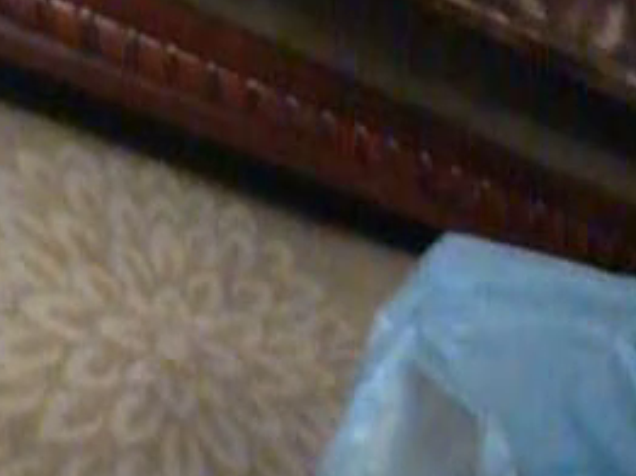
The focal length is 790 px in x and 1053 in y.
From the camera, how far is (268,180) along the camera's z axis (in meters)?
0.929

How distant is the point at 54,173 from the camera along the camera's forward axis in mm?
750

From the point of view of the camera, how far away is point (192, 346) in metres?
0.687

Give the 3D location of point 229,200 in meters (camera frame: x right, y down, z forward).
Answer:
(-0.098, -0.030, 0.860)

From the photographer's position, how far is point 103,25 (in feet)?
2.289

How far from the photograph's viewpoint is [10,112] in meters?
0.775

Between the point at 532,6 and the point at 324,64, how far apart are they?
195 mm

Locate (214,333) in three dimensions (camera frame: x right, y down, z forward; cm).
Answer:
(-9.5, 6.6, 71.2)

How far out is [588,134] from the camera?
0.892 m

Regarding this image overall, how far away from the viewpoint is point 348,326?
0.822 meters

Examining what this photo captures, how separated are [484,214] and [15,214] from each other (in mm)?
494

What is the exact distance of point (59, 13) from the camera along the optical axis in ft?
2.237

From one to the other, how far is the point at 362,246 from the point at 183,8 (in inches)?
12.62

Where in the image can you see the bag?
[503,465]

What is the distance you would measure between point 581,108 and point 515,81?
0.086 metres
